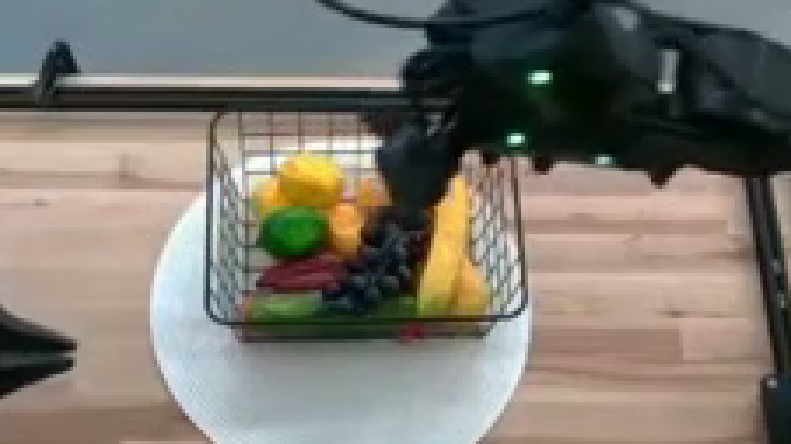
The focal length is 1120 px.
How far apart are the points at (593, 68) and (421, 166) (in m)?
0.13
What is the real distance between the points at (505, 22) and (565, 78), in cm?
4.5
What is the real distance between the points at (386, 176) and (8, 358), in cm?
34.2
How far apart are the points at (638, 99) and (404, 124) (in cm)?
14.7
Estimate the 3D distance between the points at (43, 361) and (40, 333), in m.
0.03
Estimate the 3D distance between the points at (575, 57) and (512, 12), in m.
0.04
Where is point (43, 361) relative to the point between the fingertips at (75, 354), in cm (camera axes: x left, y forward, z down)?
2.0, -1.9, 0.4
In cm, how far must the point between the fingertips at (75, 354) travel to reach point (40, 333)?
3.1
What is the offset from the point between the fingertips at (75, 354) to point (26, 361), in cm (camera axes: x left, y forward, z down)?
3.2, -2.4, 0.4
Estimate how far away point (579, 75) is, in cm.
59.3
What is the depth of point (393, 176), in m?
0.68
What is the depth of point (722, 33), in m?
0.61
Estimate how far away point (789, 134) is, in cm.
59.6
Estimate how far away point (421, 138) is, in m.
0.68
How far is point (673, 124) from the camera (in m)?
0.59
